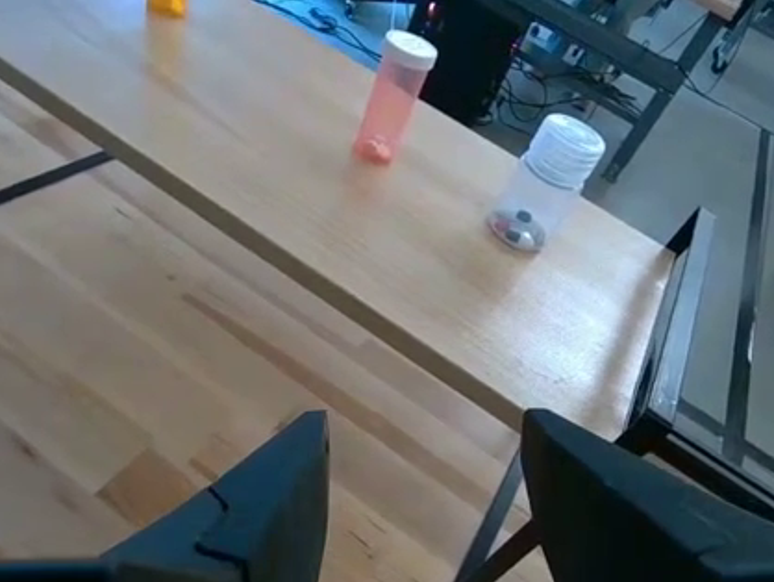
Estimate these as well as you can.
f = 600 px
Is the closest approach of the TCP's axis to the pink bottle at pixel (410, 52) within 2 inches? (Y/N) -> N
how much further forward from the fingertips to the pink bottle at pixel (410, 52) -> Around 8.4 inches
